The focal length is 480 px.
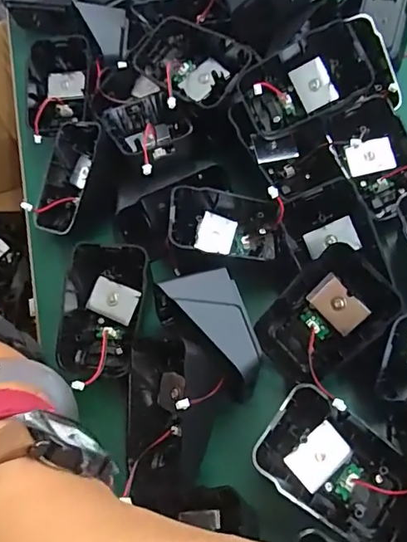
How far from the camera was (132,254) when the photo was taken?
263mm

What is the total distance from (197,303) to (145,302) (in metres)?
0.039

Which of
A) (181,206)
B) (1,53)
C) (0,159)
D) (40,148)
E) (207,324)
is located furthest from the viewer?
(0,159)

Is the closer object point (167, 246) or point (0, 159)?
point (167, 246)

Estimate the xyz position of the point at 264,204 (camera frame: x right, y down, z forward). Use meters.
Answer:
(0.037, -0.039, 0.286)

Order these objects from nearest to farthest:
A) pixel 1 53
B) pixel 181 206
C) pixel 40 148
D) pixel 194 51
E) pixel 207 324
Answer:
pixel 207 324
pixel 181 206
pixel 194 51
pixel 40 148
pixel 1 53

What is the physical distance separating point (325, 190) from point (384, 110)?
0.072m

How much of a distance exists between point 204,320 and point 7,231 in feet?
1.822

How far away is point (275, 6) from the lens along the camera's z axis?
323mm

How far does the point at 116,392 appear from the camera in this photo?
0.249 metres

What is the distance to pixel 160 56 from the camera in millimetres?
318

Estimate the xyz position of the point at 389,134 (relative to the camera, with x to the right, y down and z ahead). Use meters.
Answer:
(0.111, -0.081, 0.285)

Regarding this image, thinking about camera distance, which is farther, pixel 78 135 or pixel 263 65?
pixel 78 135

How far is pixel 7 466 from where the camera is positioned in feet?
0.462

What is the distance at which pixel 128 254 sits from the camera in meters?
0.264

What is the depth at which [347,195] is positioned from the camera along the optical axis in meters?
0.251

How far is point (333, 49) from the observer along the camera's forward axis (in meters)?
0.272

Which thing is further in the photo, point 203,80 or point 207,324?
point 203,80

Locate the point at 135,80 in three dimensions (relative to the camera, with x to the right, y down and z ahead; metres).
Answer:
(-0.046, -0.132, 0.352)

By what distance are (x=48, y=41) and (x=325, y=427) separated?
319mm

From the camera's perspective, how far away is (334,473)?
21.2 centimetres

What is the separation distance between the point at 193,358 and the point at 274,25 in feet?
0.782
